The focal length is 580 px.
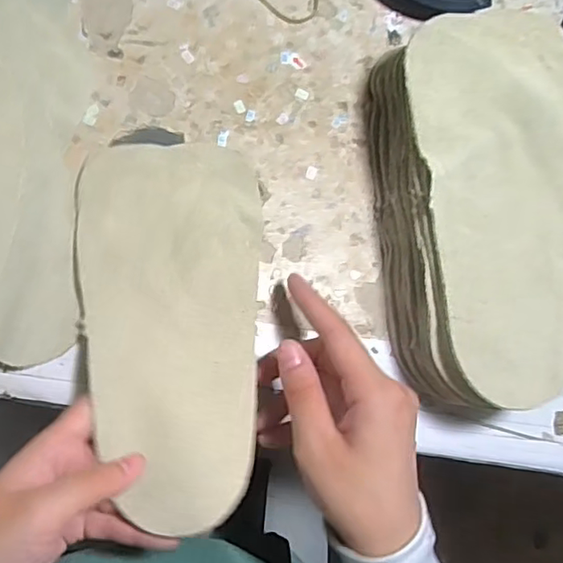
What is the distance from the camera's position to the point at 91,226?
0.307 m

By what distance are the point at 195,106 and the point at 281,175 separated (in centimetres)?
6.4

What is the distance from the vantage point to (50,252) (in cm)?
29.5

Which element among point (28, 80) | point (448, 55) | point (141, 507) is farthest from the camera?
point (448, 55)

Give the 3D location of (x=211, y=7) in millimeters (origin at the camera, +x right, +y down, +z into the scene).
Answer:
(-42, -161, 355)

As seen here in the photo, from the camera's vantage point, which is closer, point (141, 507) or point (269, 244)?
point (141, 507)

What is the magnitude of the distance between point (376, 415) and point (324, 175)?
152mm

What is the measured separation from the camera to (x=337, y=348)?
0.288 m

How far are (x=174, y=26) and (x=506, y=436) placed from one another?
0.313 m

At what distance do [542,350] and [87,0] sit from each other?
0.317 m

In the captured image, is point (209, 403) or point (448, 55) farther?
point (448, 55)

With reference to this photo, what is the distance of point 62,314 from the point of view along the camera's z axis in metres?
0.298

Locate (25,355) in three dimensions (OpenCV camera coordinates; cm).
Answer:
(-13.4, 3.8, 28.8)

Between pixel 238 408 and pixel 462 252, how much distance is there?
0.142 metres

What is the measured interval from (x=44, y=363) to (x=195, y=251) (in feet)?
0.336

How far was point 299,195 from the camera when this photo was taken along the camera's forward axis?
0.349 meters

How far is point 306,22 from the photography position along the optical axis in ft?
1.208

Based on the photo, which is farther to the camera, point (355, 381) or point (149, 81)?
point (149, 81)

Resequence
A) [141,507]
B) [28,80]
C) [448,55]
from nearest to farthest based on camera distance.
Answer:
1. [141,507]
2. [28,80]
3. [448,55]

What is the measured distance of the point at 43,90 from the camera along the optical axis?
30.4cm

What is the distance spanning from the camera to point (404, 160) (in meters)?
0.337

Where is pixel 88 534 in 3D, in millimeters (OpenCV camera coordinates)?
(-97, 128, 273)

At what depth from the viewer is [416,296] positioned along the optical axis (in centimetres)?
32.5
